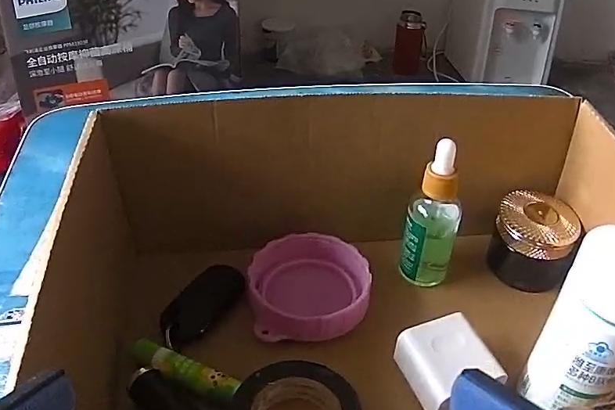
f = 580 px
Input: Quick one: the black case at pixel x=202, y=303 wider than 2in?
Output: No
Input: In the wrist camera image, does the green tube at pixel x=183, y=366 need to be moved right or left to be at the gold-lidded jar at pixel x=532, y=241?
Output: Right
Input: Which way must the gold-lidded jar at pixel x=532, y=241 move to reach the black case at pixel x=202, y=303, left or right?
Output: Left
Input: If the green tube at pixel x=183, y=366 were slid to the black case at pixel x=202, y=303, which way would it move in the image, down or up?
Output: Up
